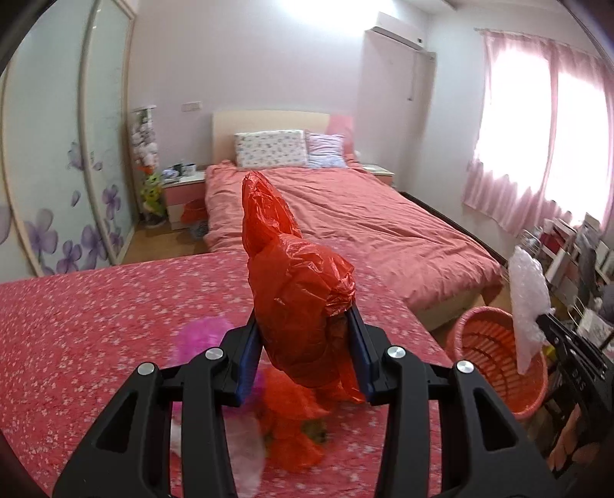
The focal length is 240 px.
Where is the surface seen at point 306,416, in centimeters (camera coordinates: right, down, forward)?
(0.1, 15.3, 17.9)

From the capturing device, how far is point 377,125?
2535 millimetres

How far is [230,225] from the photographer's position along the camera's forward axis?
45.51 inches

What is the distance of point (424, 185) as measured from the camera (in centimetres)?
285.3

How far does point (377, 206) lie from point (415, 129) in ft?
6.853

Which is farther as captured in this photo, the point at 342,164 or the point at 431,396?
the point at 342,164

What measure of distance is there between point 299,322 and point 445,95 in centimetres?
337.8

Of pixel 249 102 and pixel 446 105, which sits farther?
pixel 446 105

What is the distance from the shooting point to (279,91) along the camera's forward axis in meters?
1.964

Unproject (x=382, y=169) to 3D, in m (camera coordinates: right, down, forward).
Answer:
(0.923, -0.971, 2.634)

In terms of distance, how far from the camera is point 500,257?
1.924 metres

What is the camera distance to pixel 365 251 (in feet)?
3.322

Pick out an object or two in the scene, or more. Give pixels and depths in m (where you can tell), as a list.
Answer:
- basket [495, 356]: 0.406 m
- floral tablecloth [96, 306]
- crumpled red plastic bag [295, 276]: 0.097 m

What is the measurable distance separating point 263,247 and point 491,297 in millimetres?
1599

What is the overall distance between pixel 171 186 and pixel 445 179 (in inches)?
119.08

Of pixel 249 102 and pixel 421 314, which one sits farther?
pixel 249 102

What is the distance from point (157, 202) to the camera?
192.2 centimetres

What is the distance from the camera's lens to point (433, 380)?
2.46 inches
